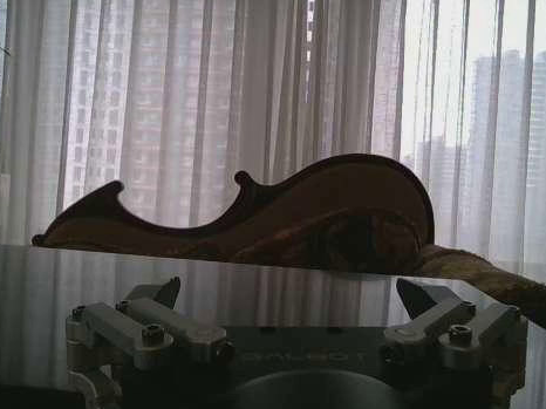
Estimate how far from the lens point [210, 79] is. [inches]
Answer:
98.3
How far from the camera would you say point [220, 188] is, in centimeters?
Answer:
252.0
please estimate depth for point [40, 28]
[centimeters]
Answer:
252.0
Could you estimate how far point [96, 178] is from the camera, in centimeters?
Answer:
252.3
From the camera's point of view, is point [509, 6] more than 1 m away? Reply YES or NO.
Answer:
YES
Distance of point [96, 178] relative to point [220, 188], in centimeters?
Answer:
69.4
